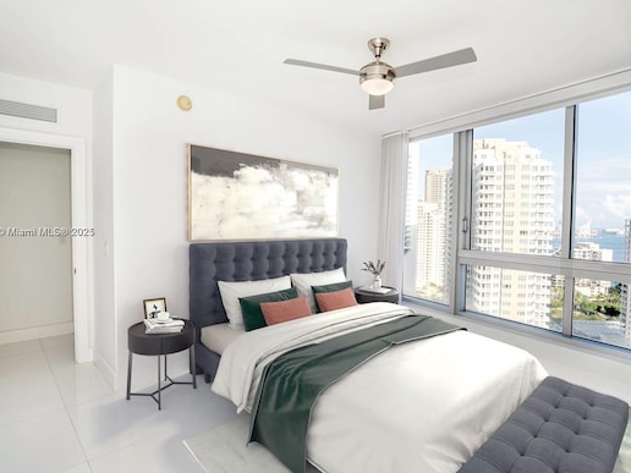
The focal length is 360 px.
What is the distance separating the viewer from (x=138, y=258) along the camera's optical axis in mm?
3068

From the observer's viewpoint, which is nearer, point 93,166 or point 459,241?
point 93,166

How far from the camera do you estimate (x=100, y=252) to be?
10.9 ft

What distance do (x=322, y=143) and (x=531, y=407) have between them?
327 centimetres

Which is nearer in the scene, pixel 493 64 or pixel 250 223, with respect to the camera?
pixel 493 64

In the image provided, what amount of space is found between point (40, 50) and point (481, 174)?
410cm

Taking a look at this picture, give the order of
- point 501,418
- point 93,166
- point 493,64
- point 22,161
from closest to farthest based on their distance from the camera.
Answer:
point 501,418, point 493,64, point 93,166, point 22,161

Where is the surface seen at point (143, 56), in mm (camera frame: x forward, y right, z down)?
(2719, -1281, -1347)

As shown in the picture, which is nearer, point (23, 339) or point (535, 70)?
point (535, 70)

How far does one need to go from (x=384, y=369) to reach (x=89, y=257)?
3011mm

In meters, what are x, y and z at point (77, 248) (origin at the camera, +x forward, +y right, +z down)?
(3.53, -2.28, 0.12)

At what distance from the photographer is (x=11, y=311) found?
4.08 m

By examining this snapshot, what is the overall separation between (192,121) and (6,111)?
1454mm

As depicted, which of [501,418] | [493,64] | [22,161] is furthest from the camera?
[22,161]

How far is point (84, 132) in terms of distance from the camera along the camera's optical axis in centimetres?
343

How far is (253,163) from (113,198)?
1.30 meters

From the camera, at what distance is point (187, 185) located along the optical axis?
326 centimetres

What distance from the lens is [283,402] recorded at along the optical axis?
6.91 feet

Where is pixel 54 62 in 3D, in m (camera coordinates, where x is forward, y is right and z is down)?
(2.83, -2.01, -1.34)

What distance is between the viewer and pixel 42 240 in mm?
4243

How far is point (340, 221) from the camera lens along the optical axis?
4.49 m

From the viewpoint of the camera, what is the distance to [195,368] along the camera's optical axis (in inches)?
121

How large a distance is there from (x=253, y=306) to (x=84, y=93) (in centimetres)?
253
